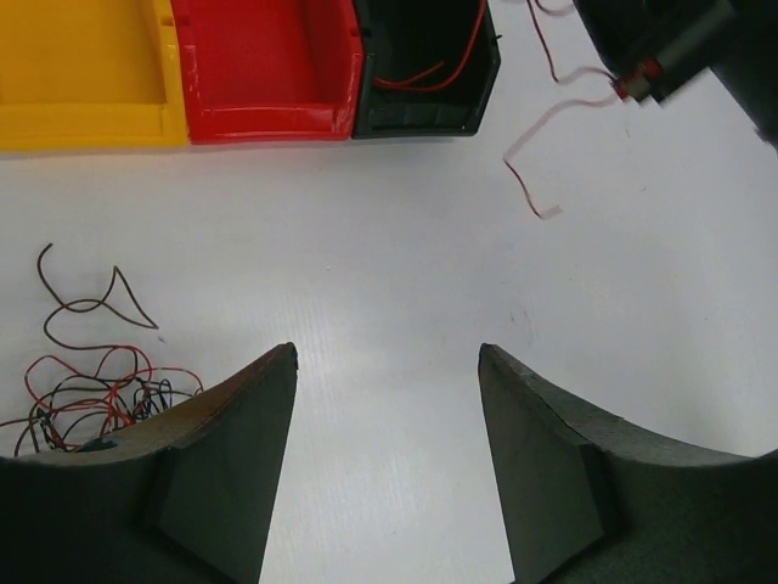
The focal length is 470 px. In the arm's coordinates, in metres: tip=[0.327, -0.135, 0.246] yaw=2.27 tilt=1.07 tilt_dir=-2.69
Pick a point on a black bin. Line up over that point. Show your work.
Black bin: at (409, 35)
Spot straight below the gripper: (267, 366)
Error right in the image ≈ 0.112 m
Error up in the image ≈ 0.299 m
Image right, in the arm's axes = (cos(yaw), sin(yaw)) = (cos(2.27), sin(2.27)) = (-0.644, 0.765)
Image up, in the arm's axes = (-sin(yaw), cos(yaw)) = (-0.765, -0.644)
Move = error right × image right + error up × image up = 0.112 × (-0.644, 0.765) + 0.299 × (-0.765, -0.644) = (-0.301, -0.107) m
New position = tip + move = (0.327, -0.135) + (-0.301, -0.107) = (0.026, -0.242) m
Distance to move = √((-0.301)² + (-0.107)²) = 0.319 m
Lined up before the move (within 0.02 m)? 0.319 ≥ 0.02, so no
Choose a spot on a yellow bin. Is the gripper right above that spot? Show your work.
Yellow bin: at (90, 67)
Spot straight below the gripper: (267, 366)
Error right in the image ≈ -0.134 m
Error up in the image ≈ 0.209 m
Image right, in the arm's axes = (cos(yaw), sin(yaw)) = (cos(2.27), sin(2.27)) = (-0.644, 0.765)
Image up, in the arm's axes = (-sin(yaw), cos(yaw)) = (-0.765, -0.644)
Move = error right × image right + error up × image up = -0.134 × (-0.644, 0.765) + 0.209 × (-0.765, -0.644) = (-0.074, -0.237) m
New position = tip + move = (0.327, -0.135) + (-0.074, -0.237) = (0.253, -0.372) m
Distance to move = √((-0.074)² + (-0.237)²) = 0.248 m
Lined up (within 0.02 m)? 0.248 ≥ 0.02, so no
